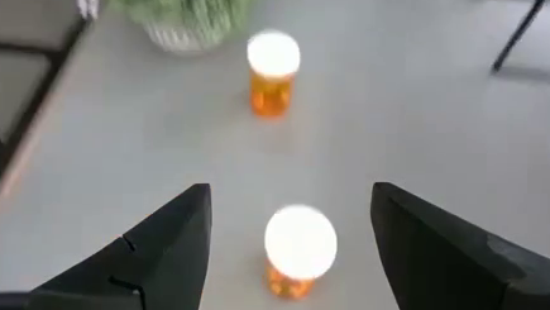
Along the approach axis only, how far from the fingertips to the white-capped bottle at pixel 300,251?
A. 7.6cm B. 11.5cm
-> B
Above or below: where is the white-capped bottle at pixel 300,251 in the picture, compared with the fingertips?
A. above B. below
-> B
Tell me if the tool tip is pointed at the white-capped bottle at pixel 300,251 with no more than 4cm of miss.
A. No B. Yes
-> A
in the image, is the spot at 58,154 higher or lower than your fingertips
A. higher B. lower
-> A
